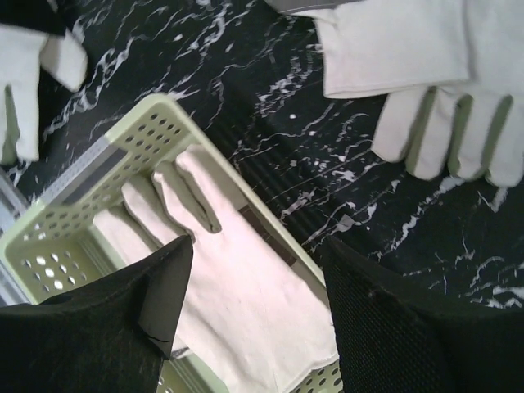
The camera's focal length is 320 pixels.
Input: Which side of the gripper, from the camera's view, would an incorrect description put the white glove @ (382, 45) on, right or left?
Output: left
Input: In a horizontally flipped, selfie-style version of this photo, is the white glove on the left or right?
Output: left
